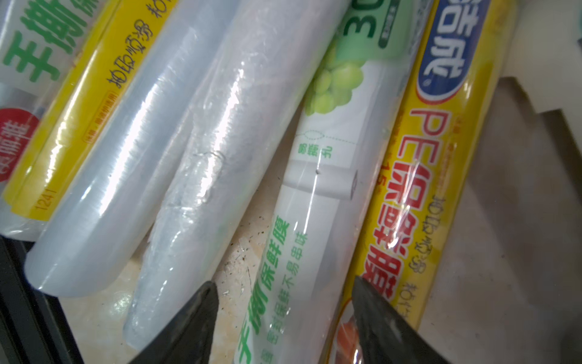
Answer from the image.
Question: How far does the camera sit from point (394,284)?
Answer: 10.1 centimetres.

Question: How far from the camera would you say point (250,181) is?
Answer: 10.5 centimetres.

Question: Find the distance between point (364,264) and the camera.
Answer: 11.0 centimetres.

Question: Checking: how far is point (282,287) from the white roll at pixel (314,205)?
Answer: 4.5 centimetres.

Question: Let me know the depth of the white roll at pixel (314,205).
Answer: 10.4 centimetres.

Question: When you look at this picture and think about how far things are from the camera, which would you say is nearer, point (282,287) or point (75,313)?
Answer: Point (282,287).

